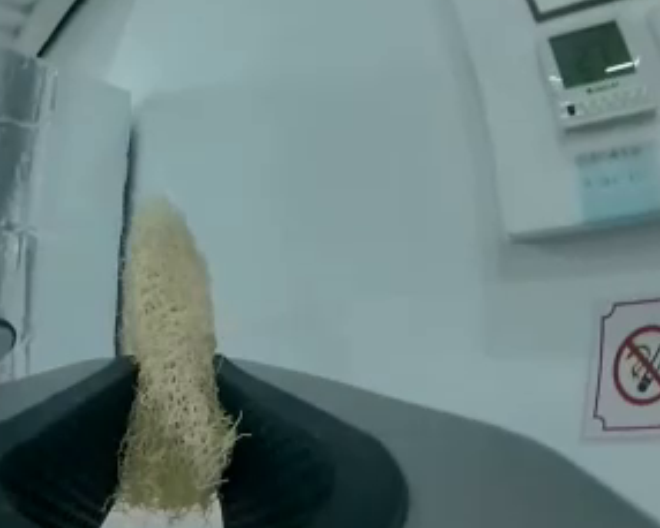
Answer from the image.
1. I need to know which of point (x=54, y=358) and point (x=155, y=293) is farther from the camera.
Point (x=54, y=358).
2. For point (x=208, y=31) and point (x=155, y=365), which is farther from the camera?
Point (x=208, y=31).
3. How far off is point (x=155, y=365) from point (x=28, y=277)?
49.8 cm.
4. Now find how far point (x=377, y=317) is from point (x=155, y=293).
30.8 cm.
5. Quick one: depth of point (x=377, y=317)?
39.0 cm.
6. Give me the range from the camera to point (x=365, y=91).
39.1 cm.
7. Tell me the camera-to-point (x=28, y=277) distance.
40.1 cm.
